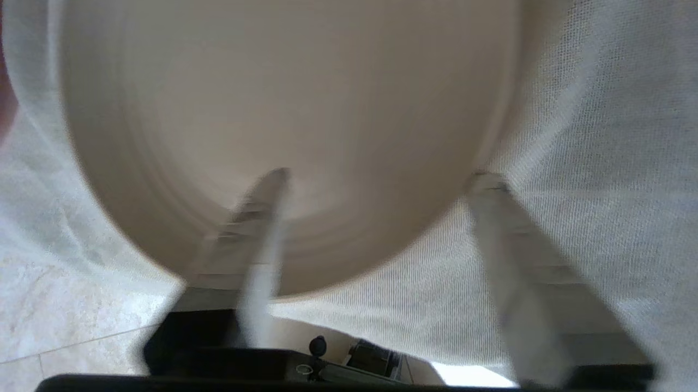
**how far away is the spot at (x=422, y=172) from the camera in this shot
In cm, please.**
13.7 cm or so.

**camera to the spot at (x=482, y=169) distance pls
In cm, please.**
I'd say 13.1 cm.

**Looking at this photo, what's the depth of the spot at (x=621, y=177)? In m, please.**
It's 0.120 m away.

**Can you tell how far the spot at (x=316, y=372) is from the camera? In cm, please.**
Looks like 44.4 cm.

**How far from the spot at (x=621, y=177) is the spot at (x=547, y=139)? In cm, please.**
They're about 2.7 cm apart.

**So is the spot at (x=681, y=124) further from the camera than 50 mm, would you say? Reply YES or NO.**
YES

